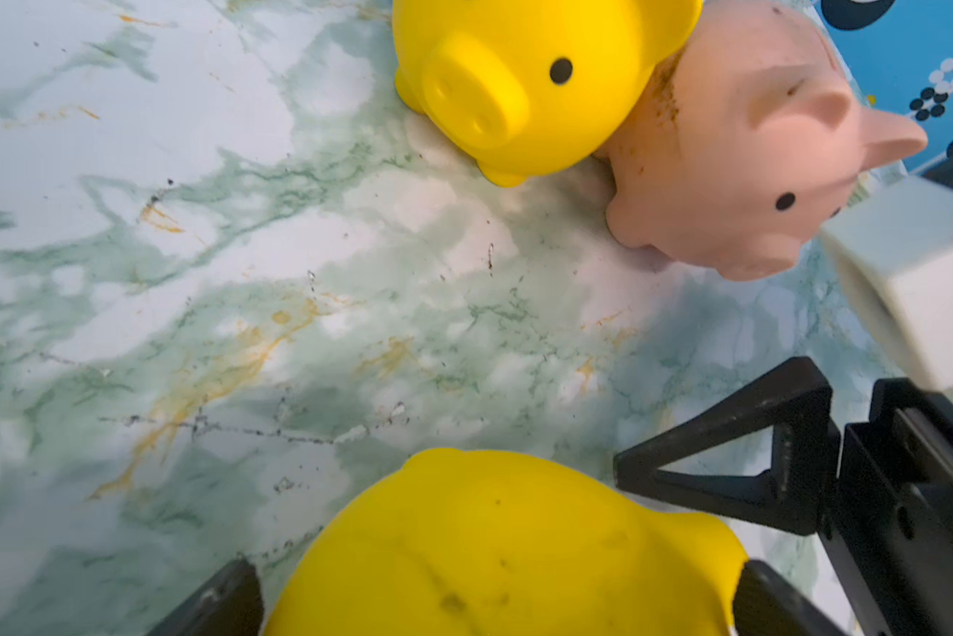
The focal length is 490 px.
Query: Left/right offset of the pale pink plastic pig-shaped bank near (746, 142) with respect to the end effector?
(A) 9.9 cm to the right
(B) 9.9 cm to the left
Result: A
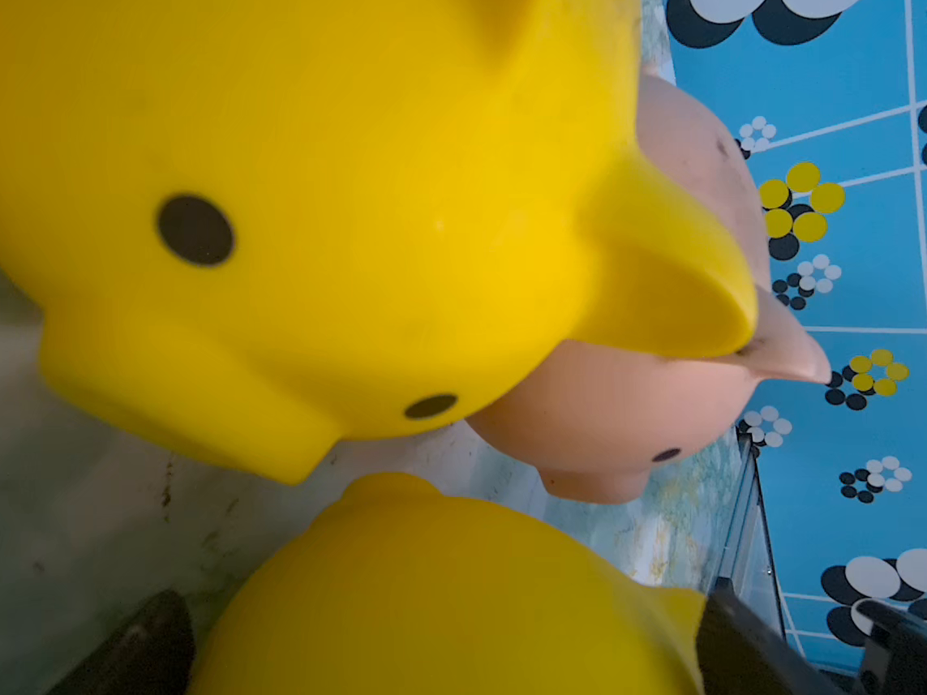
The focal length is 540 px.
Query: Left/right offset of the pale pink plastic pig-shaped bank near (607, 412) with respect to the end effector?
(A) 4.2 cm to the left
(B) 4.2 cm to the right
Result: B
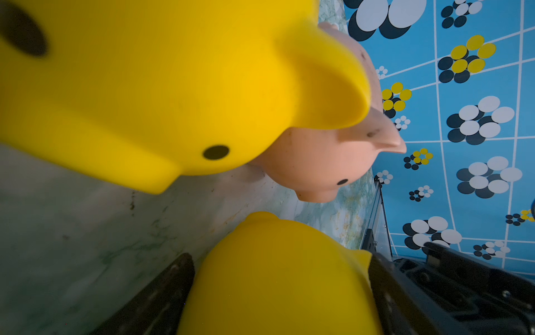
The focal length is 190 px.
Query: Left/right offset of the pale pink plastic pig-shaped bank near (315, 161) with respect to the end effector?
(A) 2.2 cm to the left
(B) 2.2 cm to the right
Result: B
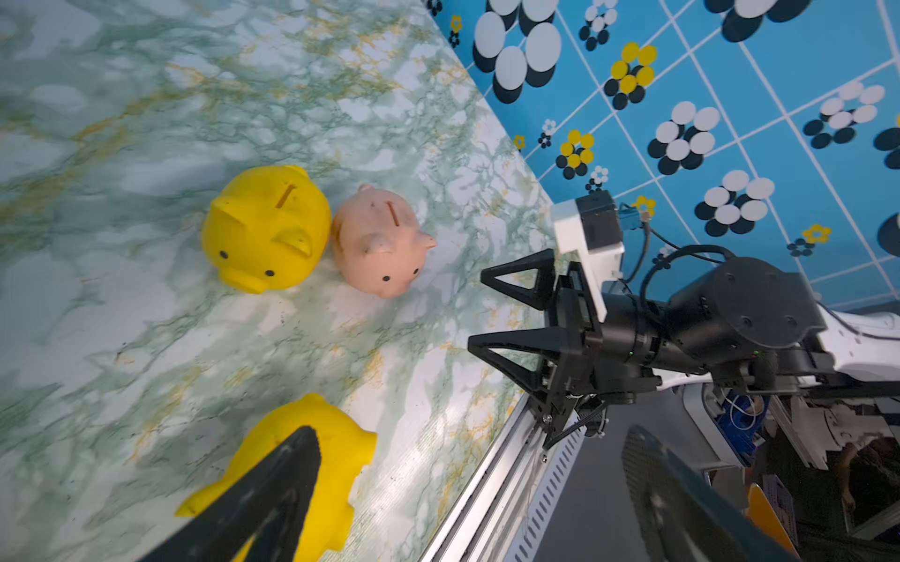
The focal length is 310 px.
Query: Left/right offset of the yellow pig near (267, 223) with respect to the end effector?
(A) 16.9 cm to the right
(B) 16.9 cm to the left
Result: B
